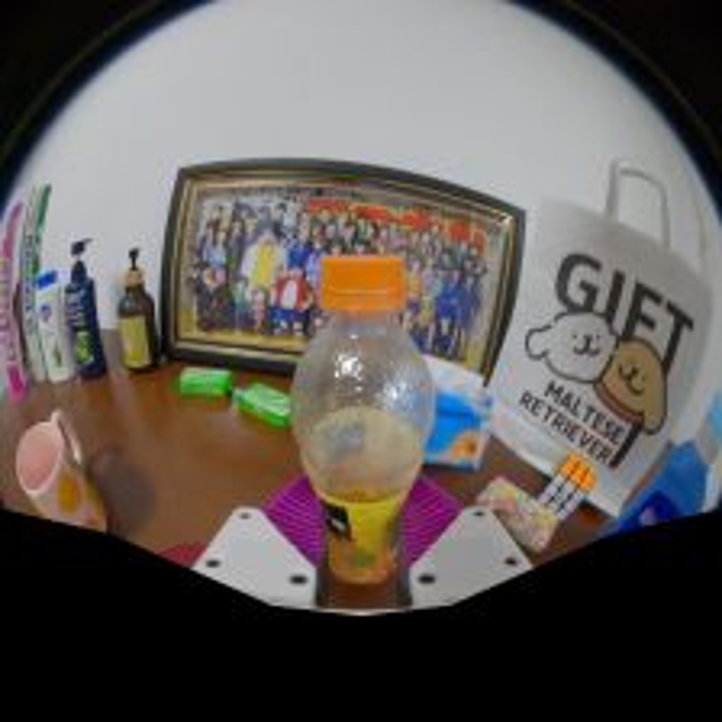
**please estimate depth for the surface at (359, 224)
In m, please. Round it.**
0.41

**Tell me the distance between the camera and the dark pump dispenser near (136, 317). In m, please. Round it.**
0.33

**What's the camera depth reading for the surface at (178, 269)? In m, please. Round it.**
0.39

**Estimate the real-world distance between the surface at (246, 265) and the brown wooden bench near (178, 468). In m, please. Round it.**
0.32

**In the actual world, the dark pump dispenser near (136, 317) is how far from the framed group photograph near (269, 262)? In m, please. Round it.**
0.24

**Tell me which of the framed group photograph near (269, 262) and the brown wooden bench near (178, 468) sits nearer to the lens.**
brown wooden bench

**I'm trying to figure out how much farther back the surface at (481, 282) is than the surface at (601, 314). Any idea? In m, please. Round it.**
0.21

**how far away is the surface at (178, 269) from the surface at (481, 282)
In m, please. Round it.**
0.53

